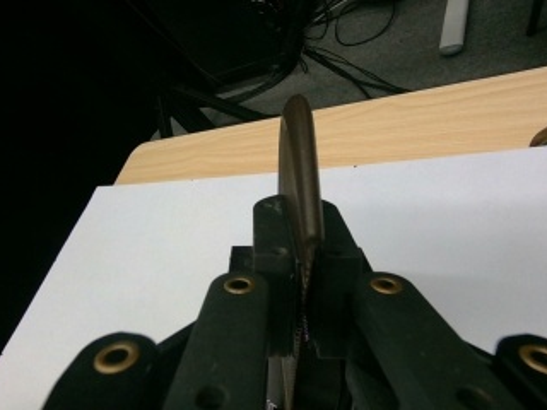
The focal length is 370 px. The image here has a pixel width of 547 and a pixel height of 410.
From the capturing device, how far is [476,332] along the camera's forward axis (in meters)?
0.212

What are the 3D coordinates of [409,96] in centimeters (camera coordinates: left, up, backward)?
(-13.0, 10.4, -35.9)

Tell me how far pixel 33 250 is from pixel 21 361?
86.7 centimetres

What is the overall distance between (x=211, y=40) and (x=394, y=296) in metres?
1.584

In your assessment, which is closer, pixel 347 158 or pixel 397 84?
pixel 347 158

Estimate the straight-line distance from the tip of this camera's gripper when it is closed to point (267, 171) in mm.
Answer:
294

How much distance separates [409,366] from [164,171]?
490 mm

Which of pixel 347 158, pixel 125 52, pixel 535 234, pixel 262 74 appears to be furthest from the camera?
pixel 262 74

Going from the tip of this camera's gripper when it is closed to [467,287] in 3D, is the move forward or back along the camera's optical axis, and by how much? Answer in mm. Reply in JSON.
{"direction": "forward", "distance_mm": 114}

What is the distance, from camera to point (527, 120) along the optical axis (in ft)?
0.942

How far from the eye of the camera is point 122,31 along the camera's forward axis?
1239 millimetres

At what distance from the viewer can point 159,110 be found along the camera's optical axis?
145.8cm

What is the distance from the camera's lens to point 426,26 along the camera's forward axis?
133.2 cm

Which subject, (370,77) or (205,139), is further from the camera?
(370,77)

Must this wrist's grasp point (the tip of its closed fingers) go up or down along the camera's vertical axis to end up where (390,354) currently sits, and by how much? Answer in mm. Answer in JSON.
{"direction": "down", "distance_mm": 17}

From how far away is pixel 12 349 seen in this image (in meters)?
0.429

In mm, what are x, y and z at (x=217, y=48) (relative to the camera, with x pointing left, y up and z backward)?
(228, 642, -1512)

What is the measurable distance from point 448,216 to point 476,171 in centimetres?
3.9

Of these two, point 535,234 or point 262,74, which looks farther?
point 262,74

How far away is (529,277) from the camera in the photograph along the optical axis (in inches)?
8.40

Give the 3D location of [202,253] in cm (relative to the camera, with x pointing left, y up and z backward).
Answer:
(6.9, -4.7, -35.7)

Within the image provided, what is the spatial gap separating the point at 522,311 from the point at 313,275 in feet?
0.597

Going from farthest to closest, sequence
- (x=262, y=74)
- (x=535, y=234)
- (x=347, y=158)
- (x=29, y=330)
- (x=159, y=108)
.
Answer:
1. (x=262, y=74)
2. (x=159, y=108)
3. (x=29, y=330)
4. (x=347, y=158)
5. (x=535, y=234)

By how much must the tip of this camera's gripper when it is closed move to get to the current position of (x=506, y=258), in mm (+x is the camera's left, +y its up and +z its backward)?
(-133, -26, -111)

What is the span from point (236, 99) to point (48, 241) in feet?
3.124

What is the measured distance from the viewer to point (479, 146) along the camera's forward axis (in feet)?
0.971

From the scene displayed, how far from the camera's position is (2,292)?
1056 mm
